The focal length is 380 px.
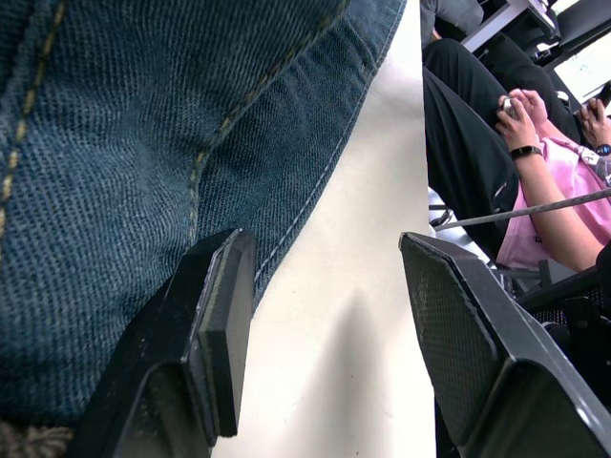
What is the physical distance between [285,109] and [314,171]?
23mm

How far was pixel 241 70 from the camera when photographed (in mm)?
90

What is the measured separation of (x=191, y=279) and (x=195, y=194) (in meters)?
0.036

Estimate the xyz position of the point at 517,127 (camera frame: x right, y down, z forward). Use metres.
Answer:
(0.503, -0.232, 0.861)

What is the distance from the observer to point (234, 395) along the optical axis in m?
0.064

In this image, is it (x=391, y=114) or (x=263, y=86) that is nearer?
(x=263, y=86)

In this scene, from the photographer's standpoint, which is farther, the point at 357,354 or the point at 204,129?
the point at 357,354

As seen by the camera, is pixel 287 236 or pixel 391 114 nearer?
pixel 287 236

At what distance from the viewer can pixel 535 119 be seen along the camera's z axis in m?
0.940

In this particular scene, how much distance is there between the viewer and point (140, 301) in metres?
0.075

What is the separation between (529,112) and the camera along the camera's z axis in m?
0.934

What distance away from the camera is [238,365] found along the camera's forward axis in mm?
68

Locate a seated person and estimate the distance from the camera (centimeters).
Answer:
(544, 190), 79.6 centimeters

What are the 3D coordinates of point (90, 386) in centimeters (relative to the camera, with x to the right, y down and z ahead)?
(-3.7, 2.8, 6.5)

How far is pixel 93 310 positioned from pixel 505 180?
2.878 feet

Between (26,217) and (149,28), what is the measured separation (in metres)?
0.043

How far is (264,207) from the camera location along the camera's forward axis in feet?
0.369

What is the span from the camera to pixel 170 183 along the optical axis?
8.8 cm
